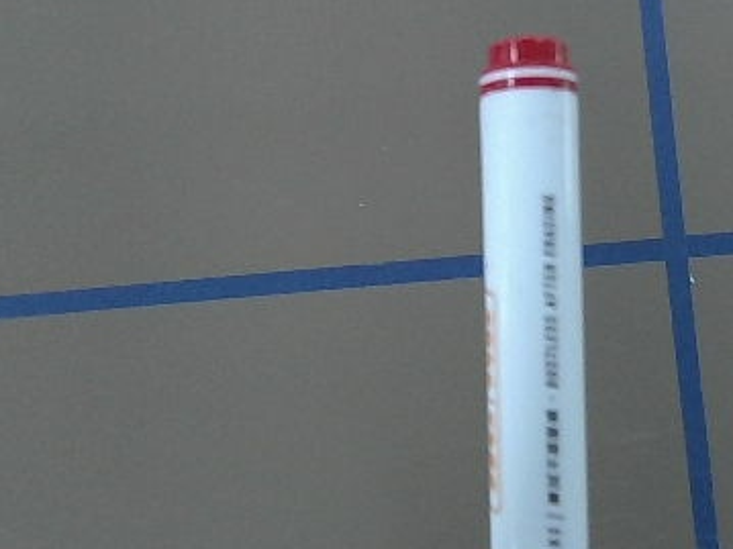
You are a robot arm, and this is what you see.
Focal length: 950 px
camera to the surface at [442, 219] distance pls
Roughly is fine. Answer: 43 centimetres or so.
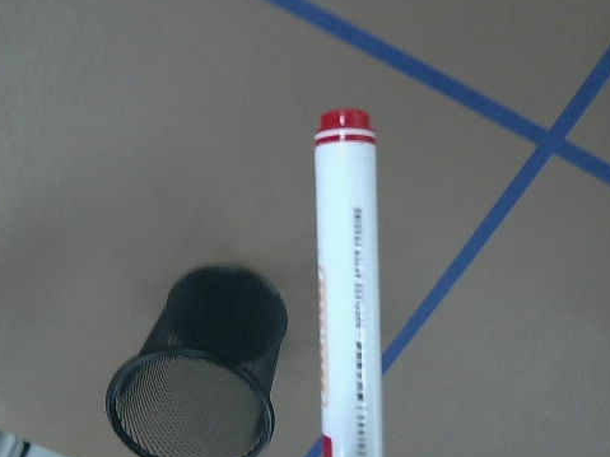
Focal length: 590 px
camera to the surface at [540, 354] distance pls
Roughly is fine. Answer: 41 centimetres or so.
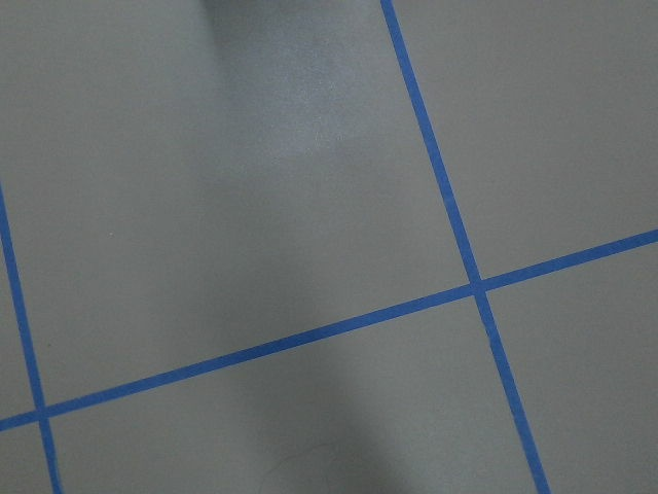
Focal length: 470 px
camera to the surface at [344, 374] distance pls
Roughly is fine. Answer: 40 centimetres or so.
